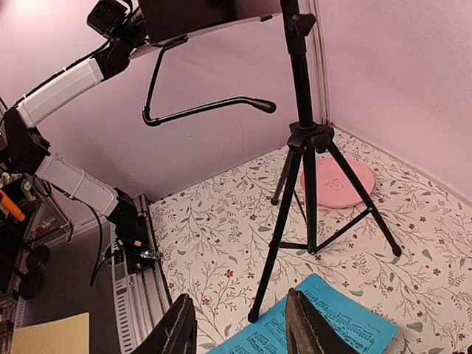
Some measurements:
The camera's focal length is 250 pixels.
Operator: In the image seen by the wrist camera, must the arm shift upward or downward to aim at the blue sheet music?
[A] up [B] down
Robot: B
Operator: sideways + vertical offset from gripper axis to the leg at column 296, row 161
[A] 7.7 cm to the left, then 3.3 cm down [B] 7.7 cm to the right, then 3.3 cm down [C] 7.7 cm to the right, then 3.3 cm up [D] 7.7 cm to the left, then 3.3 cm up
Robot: B
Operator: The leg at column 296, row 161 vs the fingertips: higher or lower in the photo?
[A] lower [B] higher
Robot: B
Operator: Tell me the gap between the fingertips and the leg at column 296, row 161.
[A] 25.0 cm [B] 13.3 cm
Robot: A
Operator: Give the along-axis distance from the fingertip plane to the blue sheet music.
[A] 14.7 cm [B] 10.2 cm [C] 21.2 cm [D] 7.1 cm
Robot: B
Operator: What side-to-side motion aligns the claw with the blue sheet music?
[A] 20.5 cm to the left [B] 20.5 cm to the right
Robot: B
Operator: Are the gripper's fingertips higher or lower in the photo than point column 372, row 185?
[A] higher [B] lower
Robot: B
